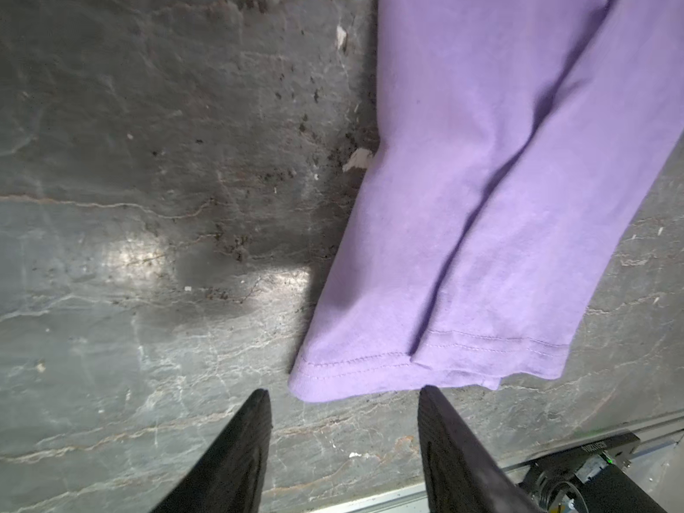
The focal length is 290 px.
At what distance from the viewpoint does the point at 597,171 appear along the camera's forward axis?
0.481 feet

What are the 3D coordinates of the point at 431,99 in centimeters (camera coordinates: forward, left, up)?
(10.3, -3.3, 5.3)

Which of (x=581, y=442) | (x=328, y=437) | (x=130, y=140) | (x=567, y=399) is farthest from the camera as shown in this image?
(x=581, y=442)

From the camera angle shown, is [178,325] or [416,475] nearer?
[178,325]

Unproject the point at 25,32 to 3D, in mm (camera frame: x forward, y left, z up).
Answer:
(71, 79, 52)

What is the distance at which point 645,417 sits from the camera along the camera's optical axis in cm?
35.9

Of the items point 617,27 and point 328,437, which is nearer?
point 617,27

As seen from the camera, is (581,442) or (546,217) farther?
(581,442)

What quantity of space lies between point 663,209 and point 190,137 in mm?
300

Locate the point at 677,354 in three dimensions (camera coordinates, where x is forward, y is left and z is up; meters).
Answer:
(0.323, -0.373, -0.102)

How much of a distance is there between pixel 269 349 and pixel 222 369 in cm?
2.1

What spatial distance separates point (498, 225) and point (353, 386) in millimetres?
99

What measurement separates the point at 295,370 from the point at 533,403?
8.70 inches

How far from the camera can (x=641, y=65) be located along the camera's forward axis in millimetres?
128

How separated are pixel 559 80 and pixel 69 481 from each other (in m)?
0.25

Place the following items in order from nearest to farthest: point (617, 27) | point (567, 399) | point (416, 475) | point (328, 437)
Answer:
point (617, 27) < point (328, 437) < point (416, 475) < point (567, 399)

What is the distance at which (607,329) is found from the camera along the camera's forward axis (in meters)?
0.24

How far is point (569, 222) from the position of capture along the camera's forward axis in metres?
0.15

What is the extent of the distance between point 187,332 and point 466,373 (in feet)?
0.47

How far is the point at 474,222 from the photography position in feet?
0.43

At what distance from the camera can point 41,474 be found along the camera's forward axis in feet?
0.39

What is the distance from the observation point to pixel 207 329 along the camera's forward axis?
0.388 ft

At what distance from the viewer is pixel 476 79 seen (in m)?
0.11
